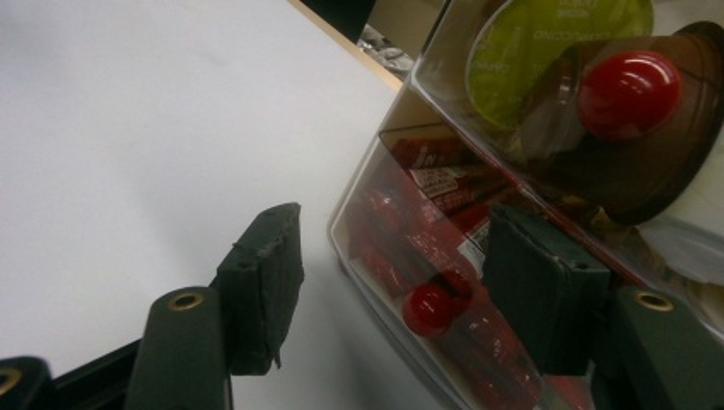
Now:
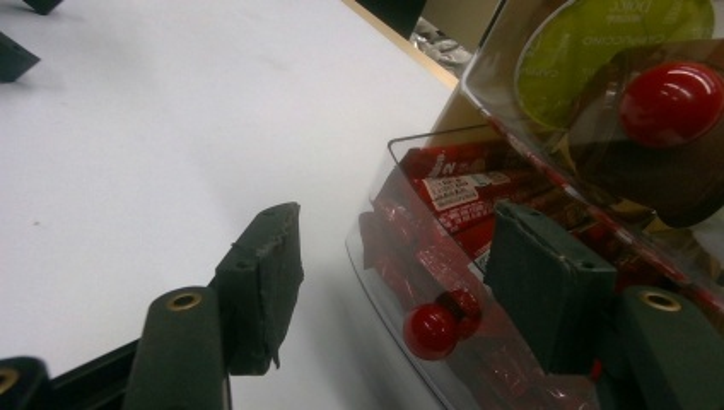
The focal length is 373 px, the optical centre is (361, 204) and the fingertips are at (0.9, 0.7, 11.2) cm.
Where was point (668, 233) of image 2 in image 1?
[616, 229]
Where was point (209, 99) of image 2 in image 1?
[136, 94]
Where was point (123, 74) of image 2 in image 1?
[28, 63]
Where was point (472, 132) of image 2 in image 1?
[427, 130]
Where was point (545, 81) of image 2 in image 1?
[496, 76]
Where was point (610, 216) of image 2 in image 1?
[561, 213]
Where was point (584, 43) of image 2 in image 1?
[535, 37]
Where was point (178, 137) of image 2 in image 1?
[99, 134]
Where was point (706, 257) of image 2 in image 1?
[651, 254]
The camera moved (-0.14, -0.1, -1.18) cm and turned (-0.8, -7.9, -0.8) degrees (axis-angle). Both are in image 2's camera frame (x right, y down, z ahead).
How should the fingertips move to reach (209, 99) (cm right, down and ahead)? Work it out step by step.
Match in image 1: (136, 94)
Lens distortion: small
With the camera's turn undone = (136, 94) rotated by (0.8, 7.9, 0.8) degrees = (202, 93)
Disparity in x = 202 - 209 = -7 px, too small to triangulate
Depth ~ 25.8 cm
Right of the camera = (x - centre x) * depth / focal length = (209 - 361) * 25.8 / 373 = -10.5 cm
Down from the camera = (y - centre y) * depth / focal length = (99 - 204) * 25.8 / 373 = -7.3 cm
From the fingertips = (right, down, depth) - fingertips = (-10.5, -7.3, 25.8) - (0.9, 0.7, 11.2) = (-11.4, -8.0, 14.6) cm
If I closed now, would that point be between the fingertips? no
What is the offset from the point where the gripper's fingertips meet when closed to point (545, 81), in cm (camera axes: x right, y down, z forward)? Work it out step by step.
Match in image 1: (496, 76)
Lens distortion: small
With the camera's turn undone = (496, 76) rotated by (0.8, 7.9, 0.8) degrees = (561, 64)
Disparity in y = 64 - 81 = -17 px
Pixels from centre = 64 - 204 = -140 px
Depth = (focal length * move down - pixels from centre * move ahead) / disparity = (373 * (-0.1) - (-140) * (-1.18)) / (-17) = (-37.3 - 165.2) / (-17) = -202.5 / (-17) = 11.9 cm
Right of the camera = (x - centre x) * depth / focal length = (545 - 361) * 11.9 / 373 = 5.9 cm
Down from the camera = (y - centre y) * depth / focal length = (81 - 204) * 11.9 / 373 = -3.9 cm
From the fingertips = (right, down, depth) - fingertips = (5.9, -3.9, 11.9) - (0.9, 0.7, 11.2) = (5.0, -4.6, 0.7) cm
If I closed now, would that point be between the fingertips? no
